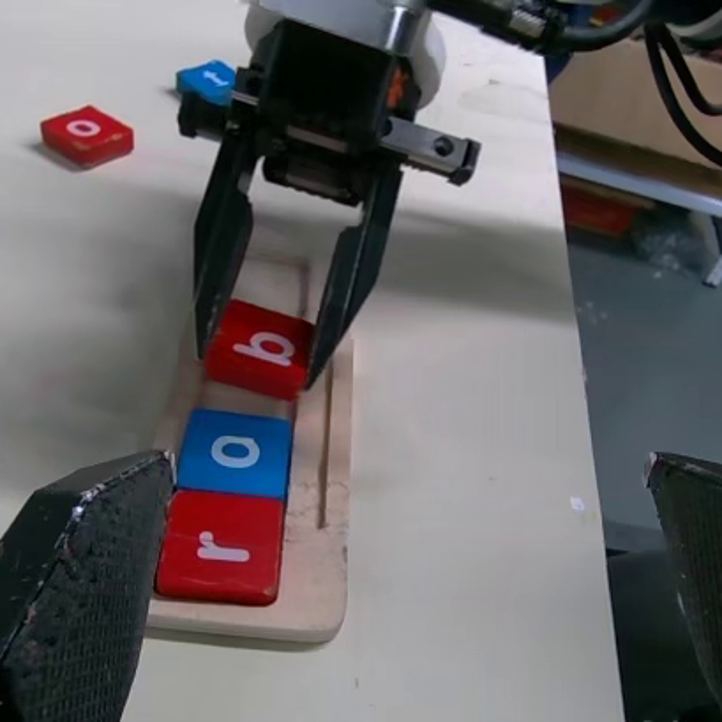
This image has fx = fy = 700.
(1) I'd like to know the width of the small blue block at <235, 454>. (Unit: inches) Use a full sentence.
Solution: The width of the small blue block at <235, 454> is 1.2 in.
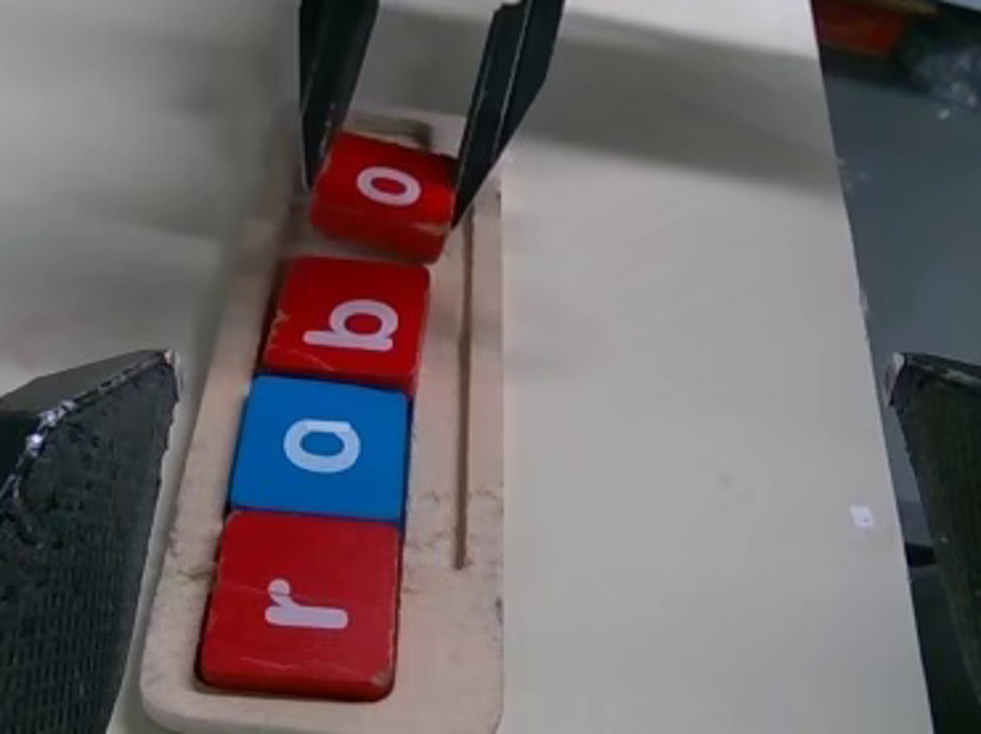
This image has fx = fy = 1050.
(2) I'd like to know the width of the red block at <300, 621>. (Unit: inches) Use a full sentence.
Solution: The width of the red block at <300, 621> is 1.2 in.
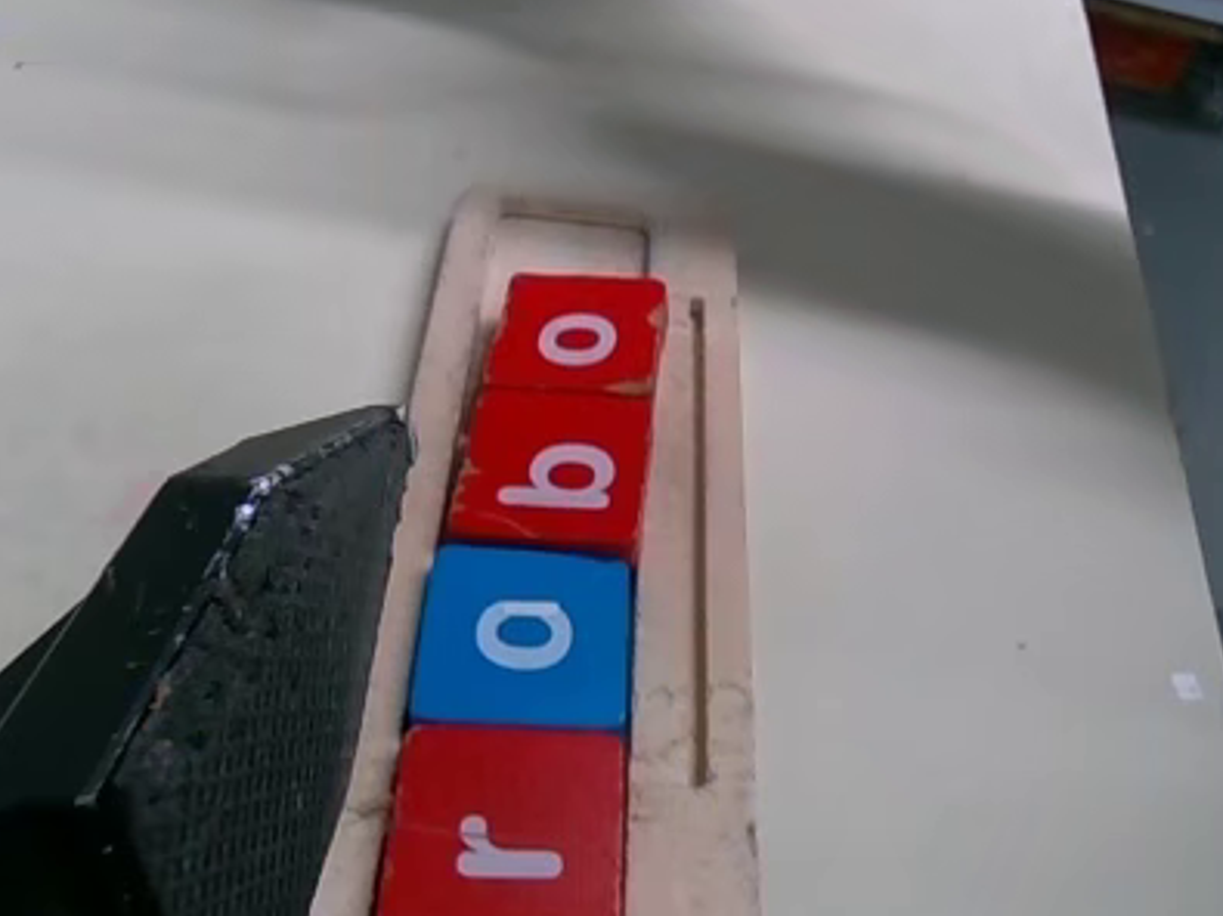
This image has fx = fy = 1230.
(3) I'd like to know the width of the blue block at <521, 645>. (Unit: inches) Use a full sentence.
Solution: The width of the blue block at <521, 645> is 1.2 in.
